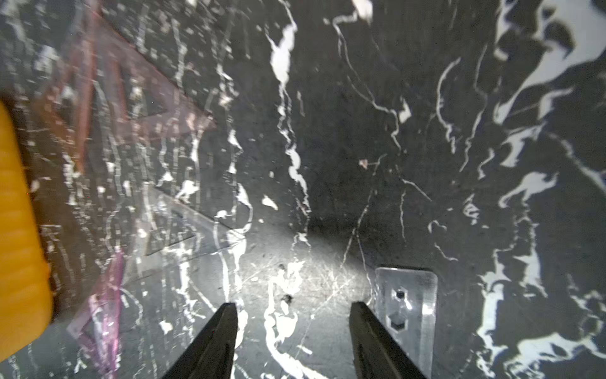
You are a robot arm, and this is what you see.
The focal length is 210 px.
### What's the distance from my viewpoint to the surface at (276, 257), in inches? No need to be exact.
The surface at (276, 257) sits about 6 inches away.

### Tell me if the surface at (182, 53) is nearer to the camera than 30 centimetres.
Yes.

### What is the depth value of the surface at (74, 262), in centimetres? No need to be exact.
Maybe 20 centimetres.

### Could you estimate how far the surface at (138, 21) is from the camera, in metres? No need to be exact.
Around 0.14 metres.

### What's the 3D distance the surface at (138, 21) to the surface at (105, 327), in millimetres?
Roughly 242 millimetres in a straight line.

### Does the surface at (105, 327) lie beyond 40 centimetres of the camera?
No.

